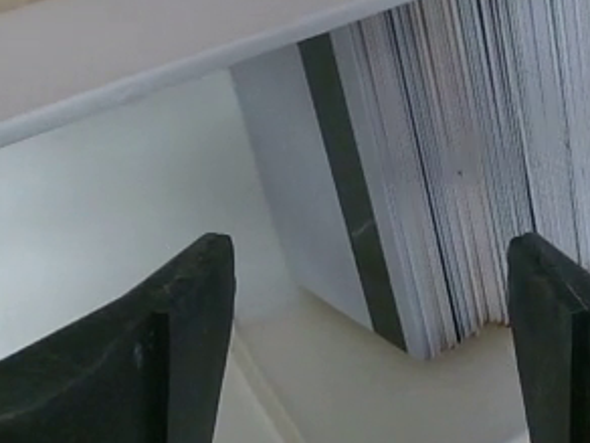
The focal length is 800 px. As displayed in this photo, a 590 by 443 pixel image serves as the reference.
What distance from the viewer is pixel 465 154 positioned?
0.162m

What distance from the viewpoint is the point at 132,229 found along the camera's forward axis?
0.648ft

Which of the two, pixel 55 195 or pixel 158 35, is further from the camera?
pixel 55 195

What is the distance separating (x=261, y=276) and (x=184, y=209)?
0.029 m

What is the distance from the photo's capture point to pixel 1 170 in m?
0.180

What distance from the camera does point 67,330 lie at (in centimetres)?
10.2

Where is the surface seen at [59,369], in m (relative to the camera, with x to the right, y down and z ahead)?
(-0.025, 0.015, 0.088)

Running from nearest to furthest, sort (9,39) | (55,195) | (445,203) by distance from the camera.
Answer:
(9,39)
(445,203)
(55,195)

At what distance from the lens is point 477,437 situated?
16.1 centimetres

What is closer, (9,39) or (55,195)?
(9,39)

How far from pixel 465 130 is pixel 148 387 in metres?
0.090

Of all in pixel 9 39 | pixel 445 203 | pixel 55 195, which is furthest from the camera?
pixel 55 195

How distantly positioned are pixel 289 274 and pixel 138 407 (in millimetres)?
126

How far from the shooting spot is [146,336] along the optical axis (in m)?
0.098

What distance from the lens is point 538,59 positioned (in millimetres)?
157

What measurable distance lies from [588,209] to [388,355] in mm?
57

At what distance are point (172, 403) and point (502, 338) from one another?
95 millimetres

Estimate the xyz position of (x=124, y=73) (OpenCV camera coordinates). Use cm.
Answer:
(-2.2, -2.0, 10.7)

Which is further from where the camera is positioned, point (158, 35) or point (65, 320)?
point (65, 320)

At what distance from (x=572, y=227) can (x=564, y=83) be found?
0.117 ft

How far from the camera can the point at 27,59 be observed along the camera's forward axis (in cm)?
12.7

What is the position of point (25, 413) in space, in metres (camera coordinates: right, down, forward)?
(-0.023, 0.016, 0.071)

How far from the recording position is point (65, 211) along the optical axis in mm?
190
